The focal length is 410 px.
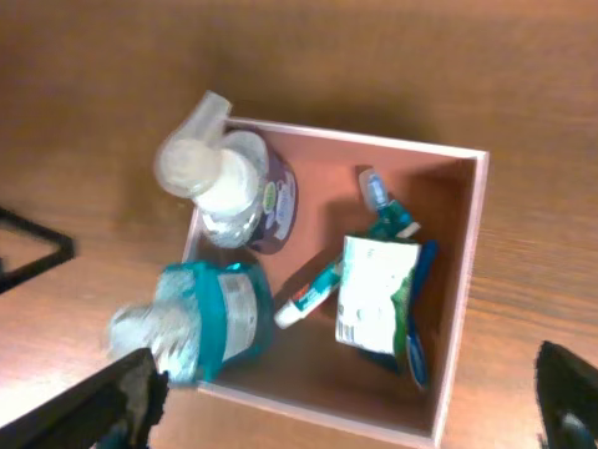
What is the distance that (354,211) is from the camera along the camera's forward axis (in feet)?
1.207

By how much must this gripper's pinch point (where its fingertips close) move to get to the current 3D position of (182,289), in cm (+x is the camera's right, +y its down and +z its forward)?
(-7.9, 0.6, 16.1)

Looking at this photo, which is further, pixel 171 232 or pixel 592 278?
pixel 171 232

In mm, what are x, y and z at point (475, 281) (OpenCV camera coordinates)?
(151, 49, 335)

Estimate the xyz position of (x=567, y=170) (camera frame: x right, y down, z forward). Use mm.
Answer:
(231, -47, 328)

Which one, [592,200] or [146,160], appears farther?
[146,160]

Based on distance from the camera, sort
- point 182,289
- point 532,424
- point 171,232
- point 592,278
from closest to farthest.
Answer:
1. point 532,424
2. point 182,289
3. point 592,278
4. point 171,232

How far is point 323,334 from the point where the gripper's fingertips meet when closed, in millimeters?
271

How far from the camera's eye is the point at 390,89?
1.232 feet

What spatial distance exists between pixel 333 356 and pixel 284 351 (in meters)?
0.044

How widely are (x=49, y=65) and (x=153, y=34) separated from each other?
0.130 m

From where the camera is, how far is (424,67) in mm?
371

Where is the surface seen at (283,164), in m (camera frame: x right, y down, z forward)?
(-0.012, -0.050, 0.338)

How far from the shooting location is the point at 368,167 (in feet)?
1.129

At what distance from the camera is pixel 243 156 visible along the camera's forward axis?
10.79 inches

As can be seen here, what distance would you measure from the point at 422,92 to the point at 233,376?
0.295m

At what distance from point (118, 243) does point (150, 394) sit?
1.215ft

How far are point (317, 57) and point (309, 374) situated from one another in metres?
0.299

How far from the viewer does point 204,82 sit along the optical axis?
423mm

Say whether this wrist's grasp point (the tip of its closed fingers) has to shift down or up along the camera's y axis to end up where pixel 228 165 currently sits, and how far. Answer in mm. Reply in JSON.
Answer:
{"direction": "up", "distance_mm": 71}

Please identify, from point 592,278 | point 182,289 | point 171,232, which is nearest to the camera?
point 182,289

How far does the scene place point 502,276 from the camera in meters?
0.330

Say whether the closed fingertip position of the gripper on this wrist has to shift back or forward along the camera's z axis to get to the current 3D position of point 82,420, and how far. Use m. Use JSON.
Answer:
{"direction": "back", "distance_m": 0.028}

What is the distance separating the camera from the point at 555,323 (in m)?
0.315

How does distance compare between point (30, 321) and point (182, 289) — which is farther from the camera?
point (30, 321)

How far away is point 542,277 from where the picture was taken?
0.322 metres

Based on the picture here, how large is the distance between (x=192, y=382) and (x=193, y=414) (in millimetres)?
154
